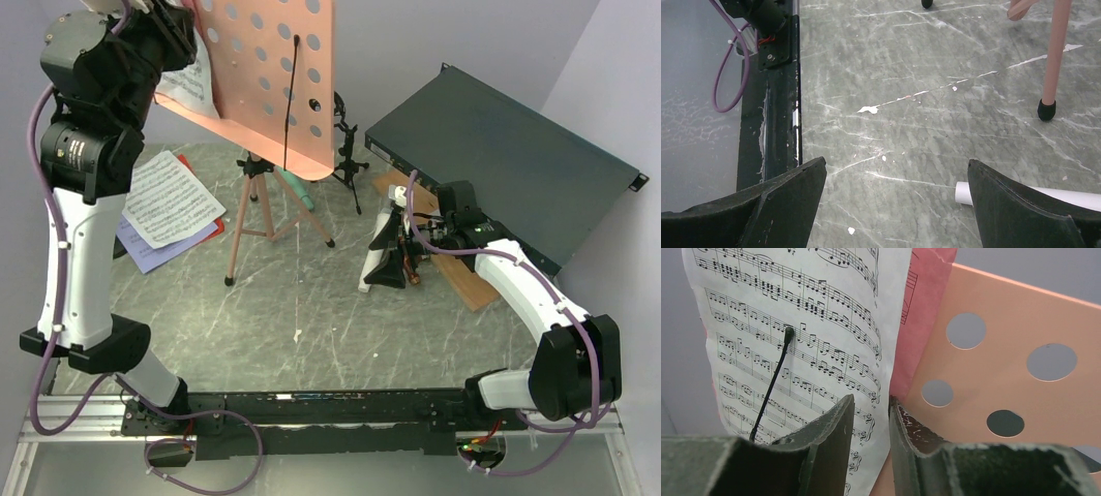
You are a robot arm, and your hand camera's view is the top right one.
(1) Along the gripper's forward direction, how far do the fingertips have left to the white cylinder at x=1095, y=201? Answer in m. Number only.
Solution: 0.023
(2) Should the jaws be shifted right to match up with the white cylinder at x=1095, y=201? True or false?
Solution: True
